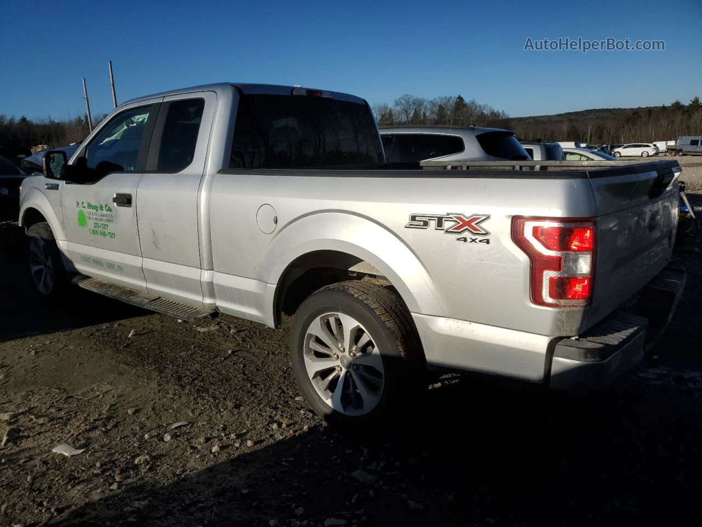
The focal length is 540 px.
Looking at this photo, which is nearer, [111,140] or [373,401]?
[373,401]

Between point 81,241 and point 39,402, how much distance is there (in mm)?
1799

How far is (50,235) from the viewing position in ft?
17.9

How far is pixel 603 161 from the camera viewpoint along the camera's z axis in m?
4.27

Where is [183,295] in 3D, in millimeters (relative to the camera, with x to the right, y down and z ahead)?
(-1278, 241, 4121)

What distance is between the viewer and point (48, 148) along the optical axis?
26609 millimetres

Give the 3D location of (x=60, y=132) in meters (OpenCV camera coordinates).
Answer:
(-27.80, -12.50, 51.62)

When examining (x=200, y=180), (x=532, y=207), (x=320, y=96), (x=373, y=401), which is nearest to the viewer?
(x=532, y=207)

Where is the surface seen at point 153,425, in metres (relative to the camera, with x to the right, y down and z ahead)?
(-1.23, 1.01, 3.37)

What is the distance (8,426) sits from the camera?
335 centimetres

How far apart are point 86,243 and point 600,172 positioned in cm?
436

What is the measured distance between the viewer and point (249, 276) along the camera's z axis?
11.9 ft

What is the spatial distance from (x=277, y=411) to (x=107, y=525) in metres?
1.29

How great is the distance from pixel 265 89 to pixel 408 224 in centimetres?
209

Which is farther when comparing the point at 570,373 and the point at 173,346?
the point at 173,346

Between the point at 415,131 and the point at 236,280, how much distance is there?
17.7 ft

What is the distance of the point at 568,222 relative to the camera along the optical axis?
2.33 m

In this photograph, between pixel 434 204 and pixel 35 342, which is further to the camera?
pixel 35 342

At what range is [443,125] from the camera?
27.7ft

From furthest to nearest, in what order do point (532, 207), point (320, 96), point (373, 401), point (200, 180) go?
point (320, 96)
point (200, 180)
point (373, 401)
point (532, 207)

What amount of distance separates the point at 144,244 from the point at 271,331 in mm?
1469

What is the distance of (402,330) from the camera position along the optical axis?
288 centimetres

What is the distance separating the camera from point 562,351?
7.87 ft
